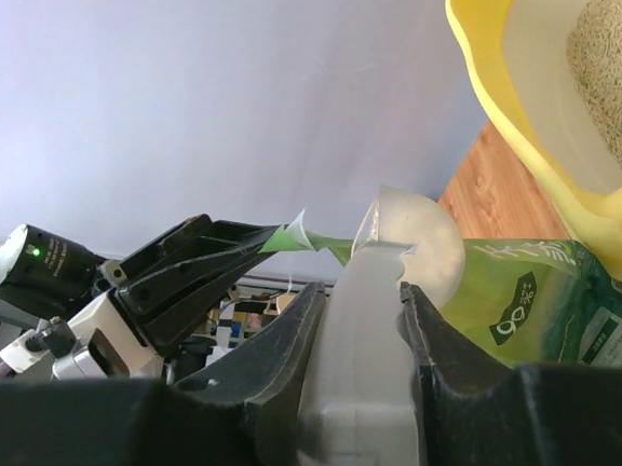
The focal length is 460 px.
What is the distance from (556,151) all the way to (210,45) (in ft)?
1.507

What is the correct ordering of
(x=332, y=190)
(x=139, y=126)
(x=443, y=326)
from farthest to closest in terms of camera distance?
1. (x=332, y=190)
2. (x=139, y=126)
3. (x=443, y=326)

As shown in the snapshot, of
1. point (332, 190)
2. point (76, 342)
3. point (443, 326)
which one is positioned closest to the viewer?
point (443, 326)

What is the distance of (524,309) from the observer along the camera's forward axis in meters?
0.247

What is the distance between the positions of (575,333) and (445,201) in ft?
1.591

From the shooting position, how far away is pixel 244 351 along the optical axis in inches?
3.55

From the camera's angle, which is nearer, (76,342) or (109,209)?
(76,342)

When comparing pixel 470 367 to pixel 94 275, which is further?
pixel 94 275

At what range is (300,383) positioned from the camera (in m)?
0.092

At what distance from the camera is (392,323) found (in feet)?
0.374

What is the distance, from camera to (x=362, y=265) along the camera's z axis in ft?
0.461

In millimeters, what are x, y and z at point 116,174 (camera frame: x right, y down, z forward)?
(-317, -97, 798)

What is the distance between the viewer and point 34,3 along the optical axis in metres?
0.590

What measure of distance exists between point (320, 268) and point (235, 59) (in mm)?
475

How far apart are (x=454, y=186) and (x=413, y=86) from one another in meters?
0.163

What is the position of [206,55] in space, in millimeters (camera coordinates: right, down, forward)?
(-137, -237, 636)

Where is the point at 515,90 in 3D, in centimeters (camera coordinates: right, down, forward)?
(19.2, -13.5, 41.7)

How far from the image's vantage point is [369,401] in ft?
0.286

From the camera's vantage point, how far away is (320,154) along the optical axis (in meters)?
0.766

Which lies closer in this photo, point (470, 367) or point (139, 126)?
point (470, 367)

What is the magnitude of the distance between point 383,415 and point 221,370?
3.0cm

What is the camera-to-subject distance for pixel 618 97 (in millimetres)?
389

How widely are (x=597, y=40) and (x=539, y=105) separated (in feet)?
0.305
